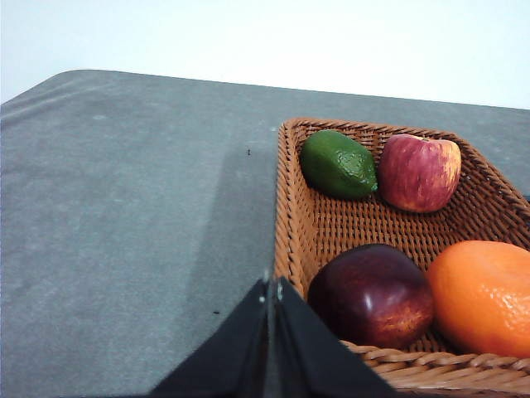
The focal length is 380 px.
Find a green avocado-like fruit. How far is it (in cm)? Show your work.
Pixel: (337, 165)
Edge pixels: (302, 148), (377, 185)
Size in the image = √((377 − 302)² + (185 − 148)²) = 84 px
Real size ≈ 8.0 cm
Distance = focal length × real size ÷ size in the image = 380 × 8.0 ÷ 84 = 36.2 cm
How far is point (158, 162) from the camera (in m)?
0.428
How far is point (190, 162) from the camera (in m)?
0.434
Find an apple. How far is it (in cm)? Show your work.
Pixel: (418, 169)
Edge pixels: (413, 211), (423, 138)
Size in the image = √((423 − 413)² + (211 − 138)²) = 74 px
Real size ≈ 6.6 cm
Distance = focal length × real size ÷ size in the image = 380 × 6.6 ÷ 74 = 33.9 cm
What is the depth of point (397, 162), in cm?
33.4
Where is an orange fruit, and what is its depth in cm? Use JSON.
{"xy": [479, 278], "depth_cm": 21.1}
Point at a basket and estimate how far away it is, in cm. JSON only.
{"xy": [319, 225], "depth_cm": 33.3}
